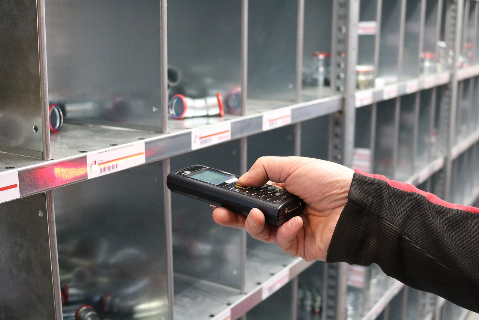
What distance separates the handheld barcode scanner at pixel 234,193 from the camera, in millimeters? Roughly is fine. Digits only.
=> 753
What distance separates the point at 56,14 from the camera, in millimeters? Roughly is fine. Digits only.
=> 813
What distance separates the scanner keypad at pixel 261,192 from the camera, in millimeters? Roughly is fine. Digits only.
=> 759
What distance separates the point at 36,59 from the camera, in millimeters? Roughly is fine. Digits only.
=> 640
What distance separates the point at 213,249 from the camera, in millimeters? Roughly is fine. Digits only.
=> 964
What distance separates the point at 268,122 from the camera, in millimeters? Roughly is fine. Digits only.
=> 926
